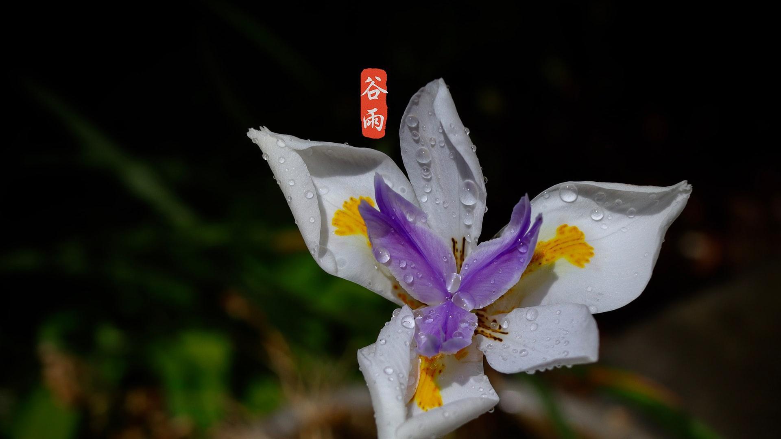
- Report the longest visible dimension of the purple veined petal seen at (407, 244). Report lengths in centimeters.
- 2.8 cm.
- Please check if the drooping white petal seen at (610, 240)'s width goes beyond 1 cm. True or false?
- True.
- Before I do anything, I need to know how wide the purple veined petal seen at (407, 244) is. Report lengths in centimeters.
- 1.2 cm.
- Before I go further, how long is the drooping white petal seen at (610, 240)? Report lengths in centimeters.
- 4.6 cm.
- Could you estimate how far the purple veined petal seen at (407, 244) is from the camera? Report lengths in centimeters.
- 16.0 cm.
